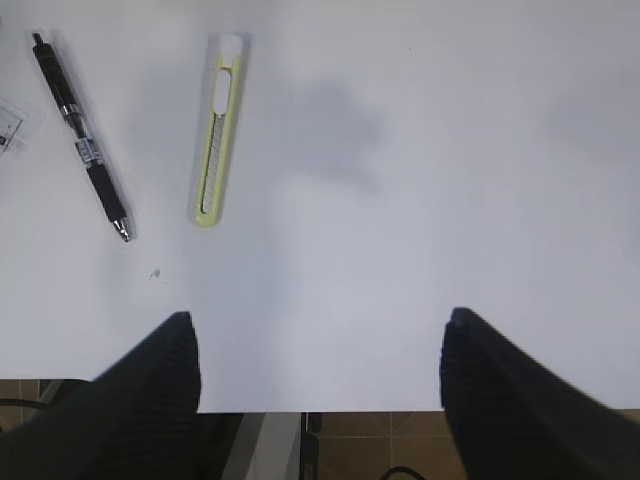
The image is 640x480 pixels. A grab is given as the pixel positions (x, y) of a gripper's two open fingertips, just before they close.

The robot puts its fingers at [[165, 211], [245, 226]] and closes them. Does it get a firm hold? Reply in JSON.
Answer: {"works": false, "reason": "off_balance"}

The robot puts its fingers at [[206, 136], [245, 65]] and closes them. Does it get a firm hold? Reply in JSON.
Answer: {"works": false, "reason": "too_narrow"}

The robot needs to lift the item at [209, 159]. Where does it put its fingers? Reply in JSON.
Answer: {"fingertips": [[192, 128], [247, 137]]}

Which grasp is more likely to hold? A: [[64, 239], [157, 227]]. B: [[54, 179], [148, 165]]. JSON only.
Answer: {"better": "B", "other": "slips"}

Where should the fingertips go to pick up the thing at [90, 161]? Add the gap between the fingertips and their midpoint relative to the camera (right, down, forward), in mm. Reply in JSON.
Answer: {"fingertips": [[64, 149], [109, 130]], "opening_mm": 33, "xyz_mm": [-156, -54, 329]}

